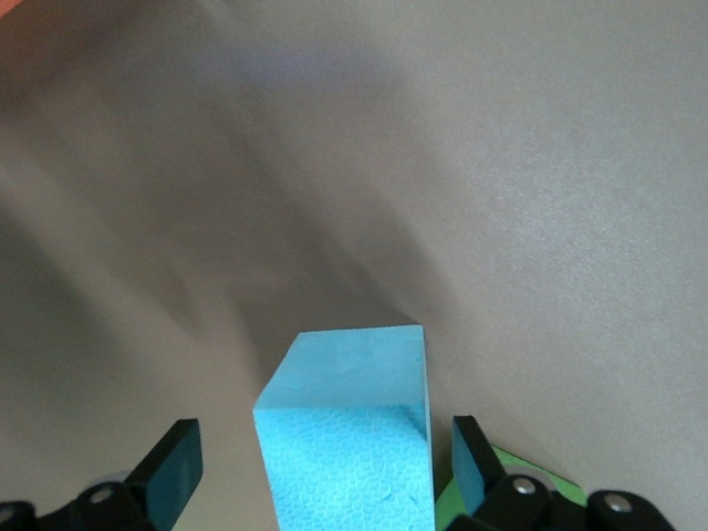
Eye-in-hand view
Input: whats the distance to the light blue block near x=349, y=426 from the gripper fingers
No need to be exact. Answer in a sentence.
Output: Measured at the fingertips, my distance to the light blue block near x=349, y=426 is 3 centimeters.
